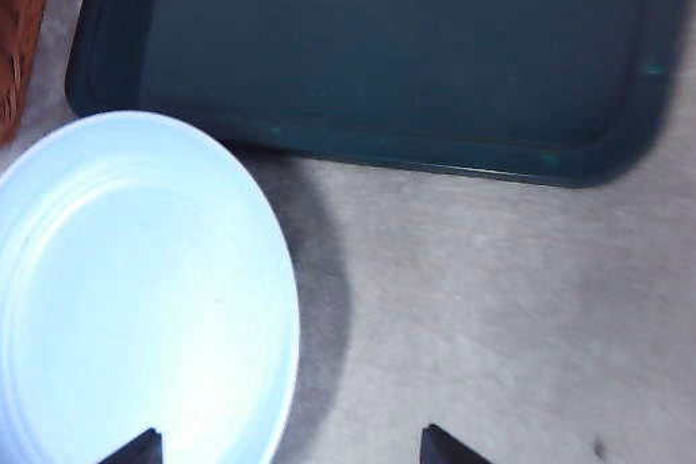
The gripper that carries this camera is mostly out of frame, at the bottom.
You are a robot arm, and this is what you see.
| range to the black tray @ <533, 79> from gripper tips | 17 cm |
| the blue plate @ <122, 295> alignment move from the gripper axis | left by 8 cm, down by 3 cm |
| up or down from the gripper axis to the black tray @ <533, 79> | up |
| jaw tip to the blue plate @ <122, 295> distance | 19 cm |
